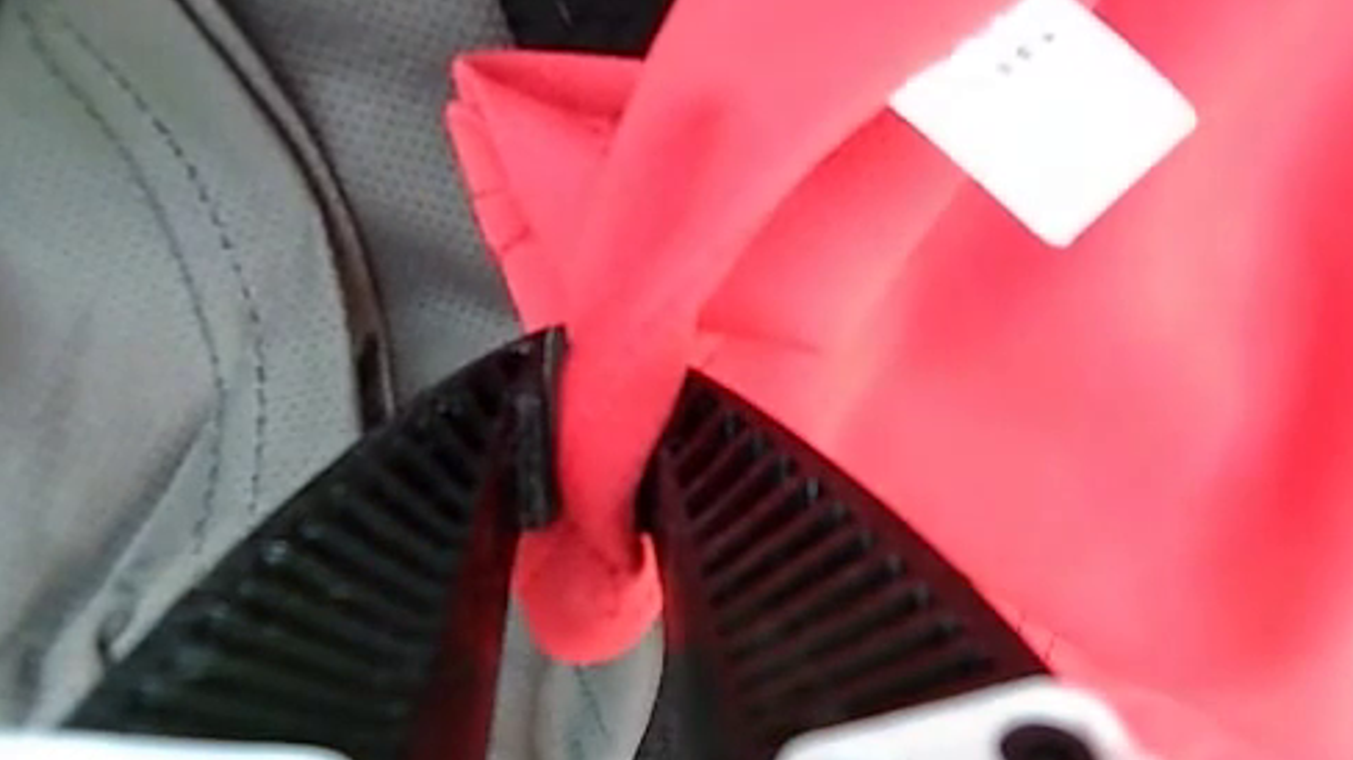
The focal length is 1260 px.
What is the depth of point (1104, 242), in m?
0.146
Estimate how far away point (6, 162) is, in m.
0.136
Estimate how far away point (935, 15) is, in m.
0.125
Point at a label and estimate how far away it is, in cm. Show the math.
Pixel: (1066, 126)
Edges: (976, 179), (1119, 36)
Apparent size = √((1119 − 976)² + (179 − 36)²) = 202 px
Physical size ≈ 2.1 cm
Distance = focal length × physical size / apparent size = 1260 × 2.1 / 202 = 13.1 cm
